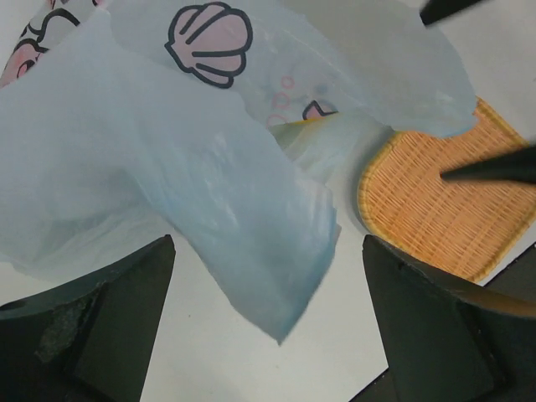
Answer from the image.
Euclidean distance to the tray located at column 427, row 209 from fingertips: 31 centimeters
